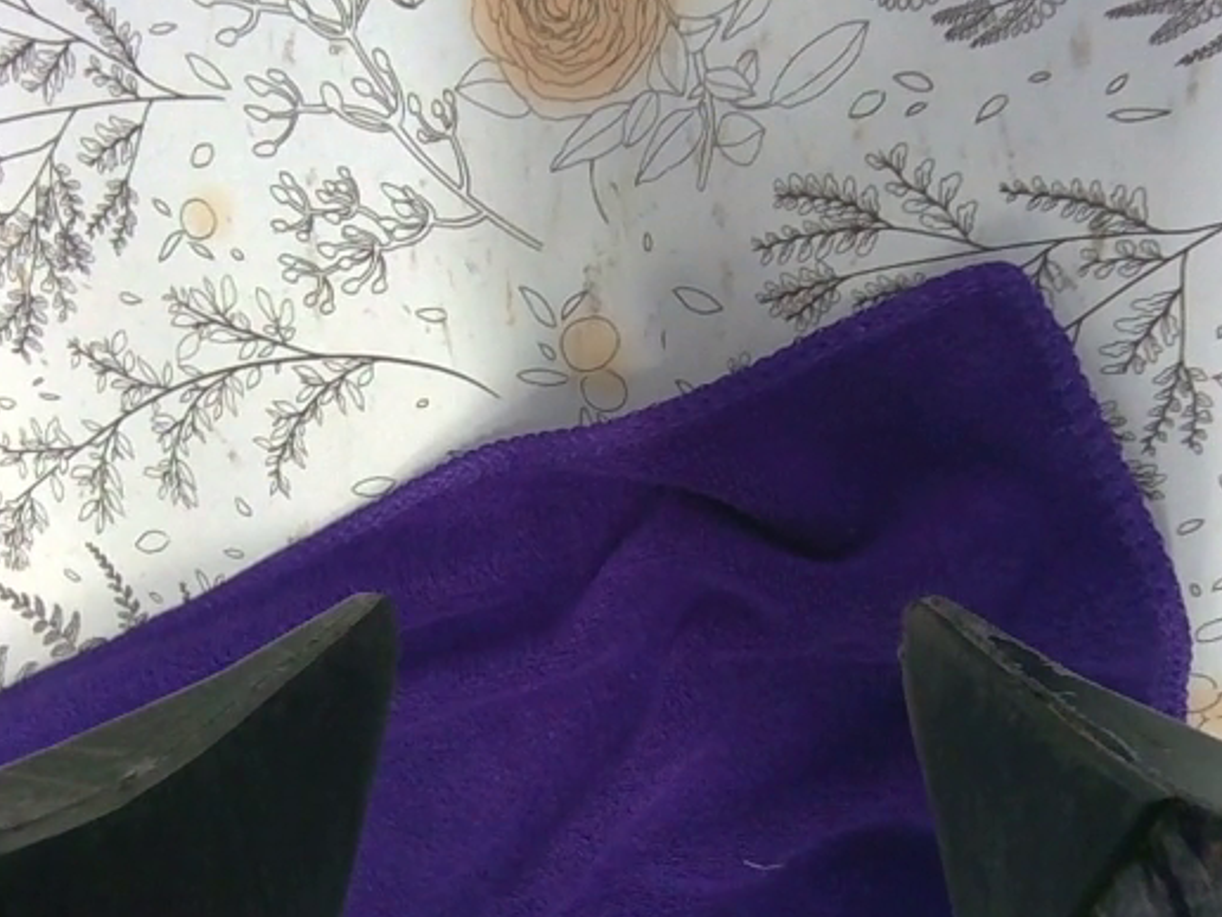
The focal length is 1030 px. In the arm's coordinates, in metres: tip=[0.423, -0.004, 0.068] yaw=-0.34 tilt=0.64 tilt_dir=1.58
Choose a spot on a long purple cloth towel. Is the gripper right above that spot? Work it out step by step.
Long purple cloth towel: at (652, 870)
Where the gripper would land: (727, 494)
Error right in the image: about -0.015 m
Error up in the image: about -0.089 m
Image right, in the arm's axes = (cos(yaw), sin(yaw)) = (cos(-0.34), sin(-0.34)) = (0.943, -0.333)
Image up, in the arm's axes = (-sin(yaw), cos(yaw)) = (0.333, 0.943)
Move = error right * image right + error up * image up = -0.015 * (0.943, -0.333) + (-0.089) * (0.333, 0.943) = (-0.044, -0.079) m
Goal = tip + move = (0.423, -0.004) + (-0.044, -0.079) = (0.379, -0.083) m
Length of the move = sqrt((-0.044)^2 + (-0.079)^2) = 0.090 m
Lined up (within 0.02 m)? 0.090 >= 0.02, so no
